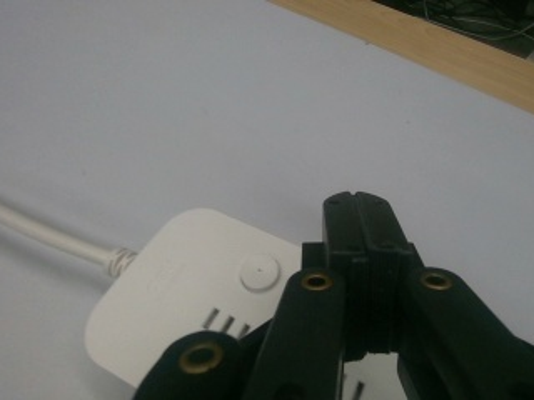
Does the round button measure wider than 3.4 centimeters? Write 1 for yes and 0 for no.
0
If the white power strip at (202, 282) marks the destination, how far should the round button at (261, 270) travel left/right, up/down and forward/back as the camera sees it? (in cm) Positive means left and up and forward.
[2.1, -0.4, -0.2]
